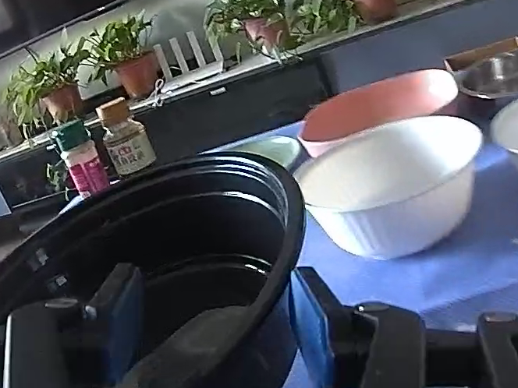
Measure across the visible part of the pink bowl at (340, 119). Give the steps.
True span ≈ 13.1 cm
Opposite edges: (299, 133), (457, 85)
Span in the image = √((457 − 299)² + (133 − 85)²) = 165 px
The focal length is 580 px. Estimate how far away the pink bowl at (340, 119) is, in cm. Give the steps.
Distance = focal length × true span ÷ span in the image = 580 × 13.1 ÷ 165 = 46.0 cm
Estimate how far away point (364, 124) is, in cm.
46.7
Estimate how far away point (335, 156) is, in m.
0.33
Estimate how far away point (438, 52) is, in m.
1.48
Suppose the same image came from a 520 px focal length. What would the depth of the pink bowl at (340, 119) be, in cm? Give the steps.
Distance = focal length × true span ÷ span in the image = 520 × 13.1 ÷ 165 = 41.3 cm
